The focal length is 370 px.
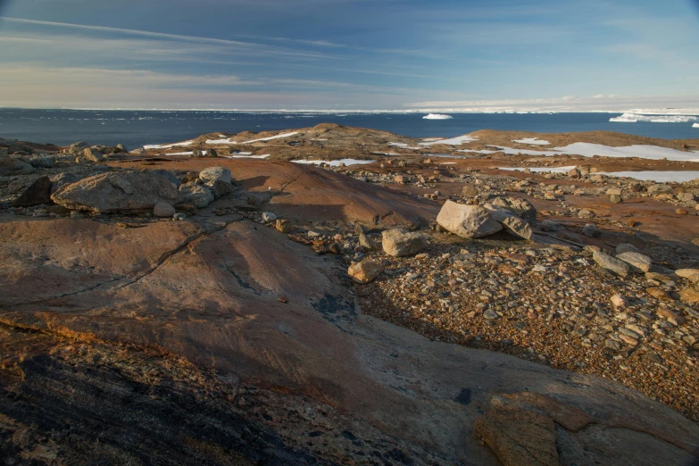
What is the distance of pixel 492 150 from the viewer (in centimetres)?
2842

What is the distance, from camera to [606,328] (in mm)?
3910

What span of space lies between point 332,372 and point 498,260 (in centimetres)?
344

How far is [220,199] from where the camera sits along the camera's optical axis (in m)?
6.37

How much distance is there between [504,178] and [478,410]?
1522 cm

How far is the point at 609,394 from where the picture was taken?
305 centimetres

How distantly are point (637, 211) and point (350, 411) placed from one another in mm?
11828

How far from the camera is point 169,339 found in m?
2.49

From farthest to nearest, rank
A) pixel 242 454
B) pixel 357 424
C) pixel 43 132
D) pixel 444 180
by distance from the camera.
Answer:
1. pixel 43 132
2. pixel 444 180
3. pixel 357 424
4. pixel 242 454

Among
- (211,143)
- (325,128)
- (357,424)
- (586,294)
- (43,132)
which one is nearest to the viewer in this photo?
(357,424)

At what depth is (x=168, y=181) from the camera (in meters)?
5.35

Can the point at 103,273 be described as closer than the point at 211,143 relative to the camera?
Yes

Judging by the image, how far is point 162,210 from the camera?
16.6ft

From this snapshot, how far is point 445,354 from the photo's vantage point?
3434mm

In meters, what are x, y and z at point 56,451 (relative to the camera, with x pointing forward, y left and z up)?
(1.66, 1.33, -0.99)

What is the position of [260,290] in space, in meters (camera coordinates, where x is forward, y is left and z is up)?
(3.79, 0.93, -0.60)

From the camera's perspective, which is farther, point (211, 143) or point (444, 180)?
point (211, 143)

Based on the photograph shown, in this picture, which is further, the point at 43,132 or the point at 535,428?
the point at 43,132

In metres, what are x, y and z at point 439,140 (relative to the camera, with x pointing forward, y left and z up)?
(34.75, -8.58, 8.79)

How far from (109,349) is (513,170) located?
65.2 ft

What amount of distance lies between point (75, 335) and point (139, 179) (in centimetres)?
339

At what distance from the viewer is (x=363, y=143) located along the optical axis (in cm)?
2917

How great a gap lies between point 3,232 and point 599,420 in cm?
575
